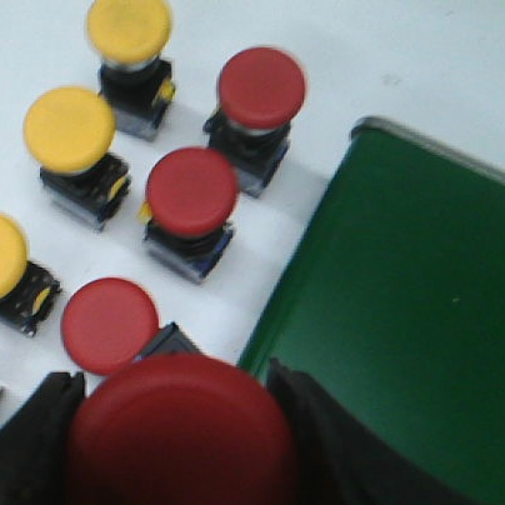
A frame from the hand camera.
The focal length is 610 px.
Which should a helper touch first if told to work through the objects from right to left in this photo, the red-capped button seen at [263, 81] or the red button seen at [110, 319]? the red-capped button
Measuring how far the red button seen at [110, 319] is from the red-capped button seen at [263, 81], with the tape's end hooked on the red-capped button seen at [263, 81], which way does the tape run across the photo: left or right? left
